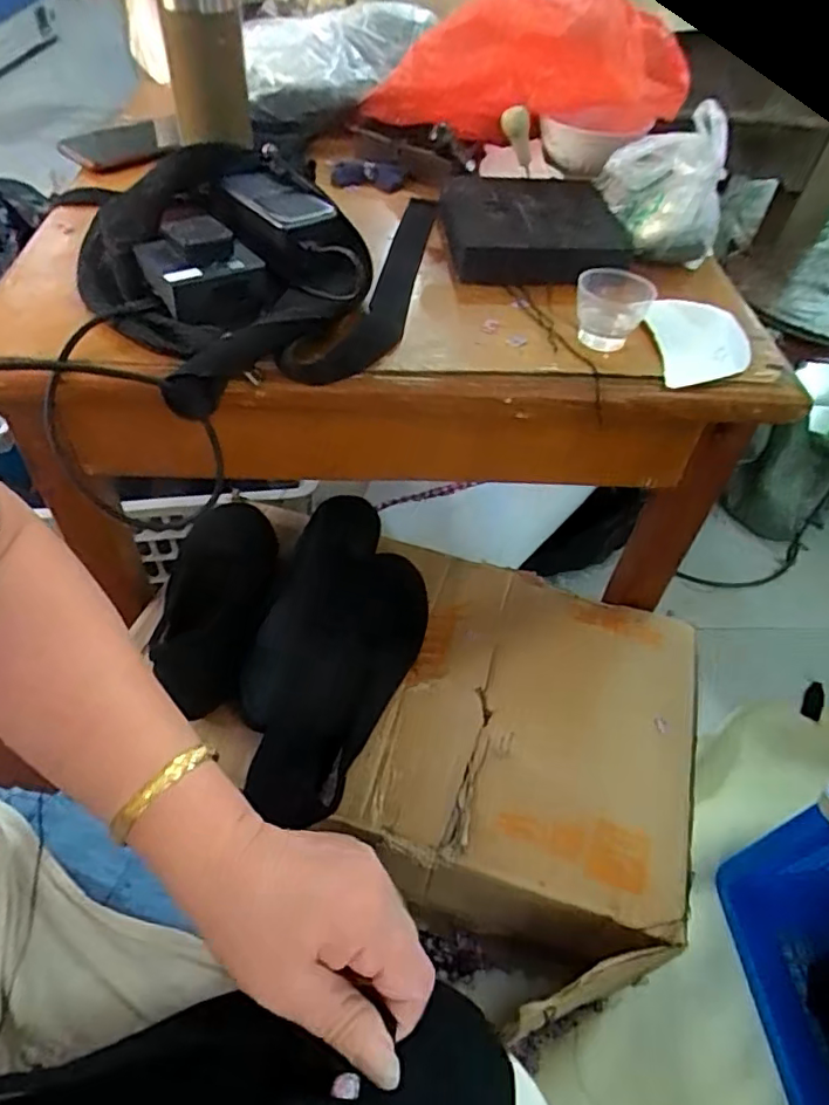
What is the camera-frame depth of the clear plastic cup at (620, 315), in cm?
50.5
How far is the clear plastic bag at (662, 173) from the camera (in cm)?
56.7
